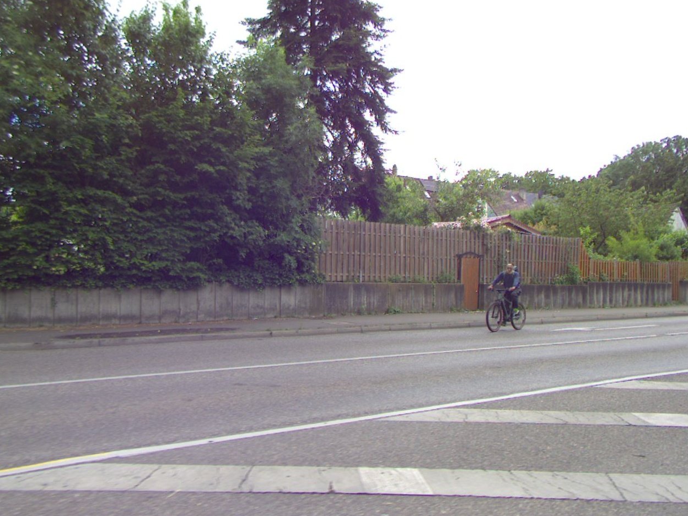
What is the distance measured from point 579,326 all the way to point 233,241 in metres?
9.48

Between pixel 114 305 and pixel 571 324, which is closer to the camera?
pixel 114 305

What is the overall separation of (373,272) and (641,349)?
8030 millimetres

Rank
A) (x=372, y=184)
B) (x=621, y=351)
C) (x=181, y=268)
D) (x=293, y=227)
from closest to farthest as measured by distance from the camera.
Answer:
1. (x=621, y=351)
2. (x=181, y=268)
3. (x=293, y=227)
4. (x=372, y=184)

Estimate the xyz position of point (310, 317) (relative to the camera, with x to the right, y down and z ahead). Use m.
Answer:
(-0.89, 1.45, 13.64)

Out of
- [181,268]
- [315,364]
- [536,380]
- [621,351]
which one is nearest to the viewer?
[536,380]

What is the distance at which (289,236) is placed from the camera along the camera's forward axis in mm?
14864

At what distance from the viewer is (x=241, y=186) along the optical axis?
14176 millimetres

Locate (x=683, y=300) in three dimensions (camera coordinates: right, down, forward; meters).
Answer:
(16.12, 1.96, 28.25)

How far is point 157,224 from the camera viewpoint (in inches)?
495

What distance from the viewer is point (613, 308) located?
804 inches

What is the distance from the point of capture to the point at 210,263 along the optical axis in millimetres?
14072

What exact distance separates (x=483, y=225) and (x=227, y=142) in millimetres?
10782

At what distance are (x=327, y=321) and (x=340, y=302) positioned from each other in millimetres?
3418

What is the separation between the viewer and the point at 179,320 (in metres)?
12.4

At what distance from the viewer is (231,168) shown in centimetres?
1316

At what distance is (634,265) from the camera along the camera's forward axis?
27.0 meters

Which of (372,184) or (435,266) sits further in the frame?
(435,266)

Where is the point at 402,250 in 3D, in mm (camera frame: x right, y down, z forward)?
(1879, -225, 18246)

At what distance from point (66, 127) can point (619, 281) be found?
930 inches

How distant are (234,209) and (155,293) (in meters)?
3.01

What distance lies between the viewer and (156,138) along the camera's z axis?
42.9 feet

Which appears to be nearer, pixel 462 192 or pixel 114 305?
pixel 114 305
